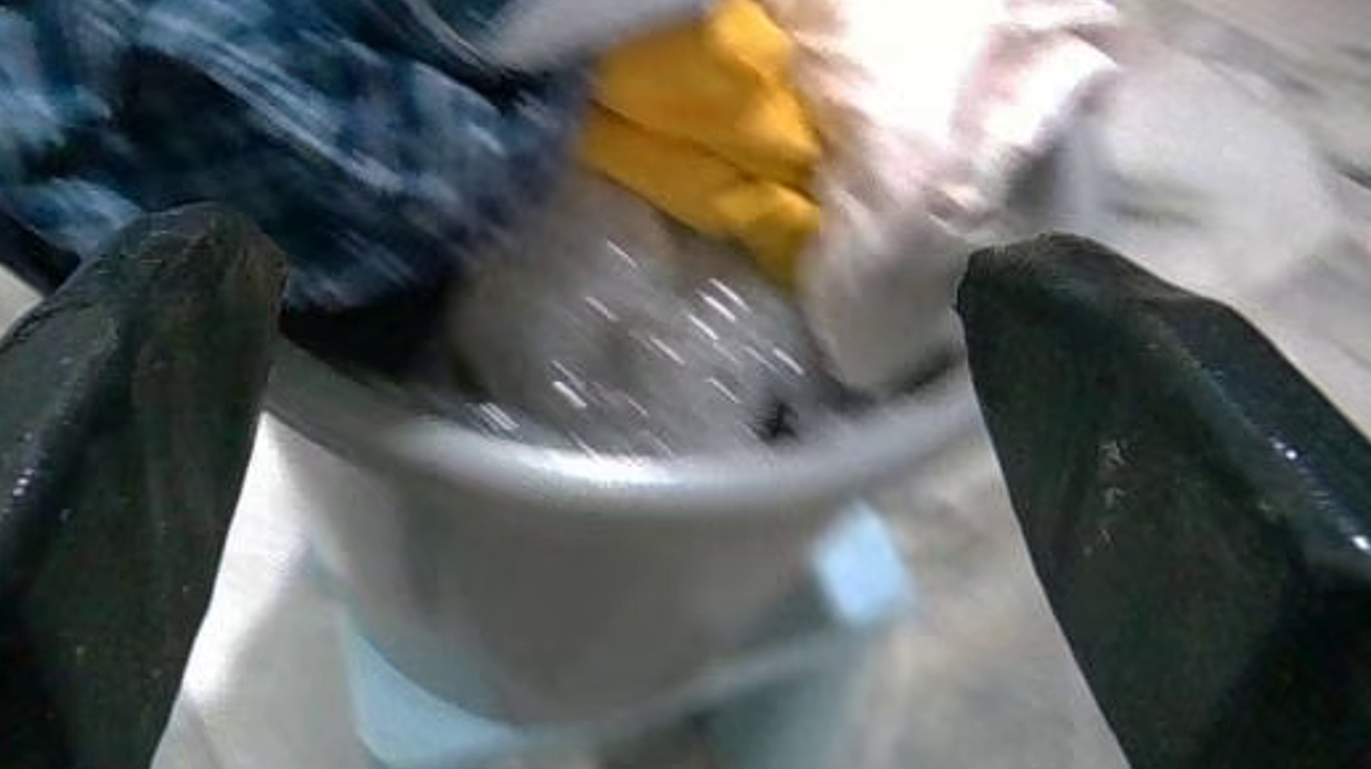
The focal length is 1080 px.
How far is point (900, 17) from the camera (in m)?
0.367
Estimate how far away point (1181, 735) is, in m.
0.072
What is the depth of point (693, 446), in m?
0.297
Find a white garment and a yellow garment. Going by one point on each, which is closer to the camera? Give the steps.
White garment: pixel (945, 62), depth ≈ 35.7 cm
Yellow garment: pixel (698, 123), depth ≈ 30.9 cm
Depths: 30.9 < 35.7
Closer: yellow garment
